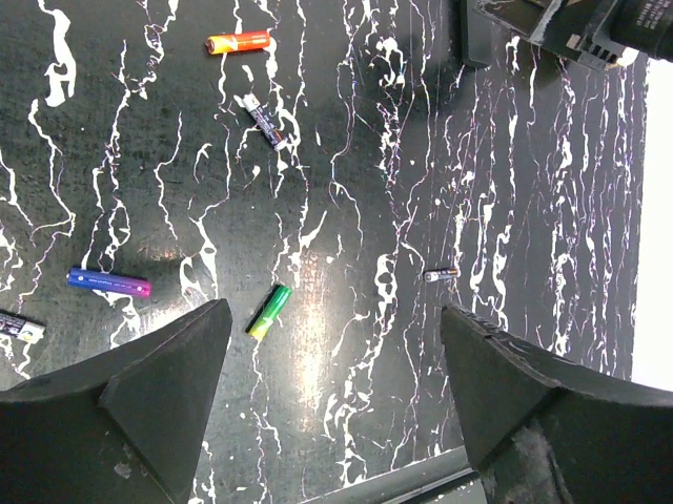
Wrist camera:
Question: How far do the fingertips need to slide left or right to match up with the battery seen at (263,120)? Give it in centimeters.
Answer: 5.1 cm to the left

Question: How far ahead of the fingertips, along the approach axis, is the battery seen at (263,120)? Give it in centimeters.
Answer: 17.3 cm

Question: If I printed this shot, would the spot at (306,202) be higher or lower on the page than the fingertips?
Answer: higher

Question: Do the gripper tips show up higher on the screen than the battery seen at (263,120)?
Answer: no

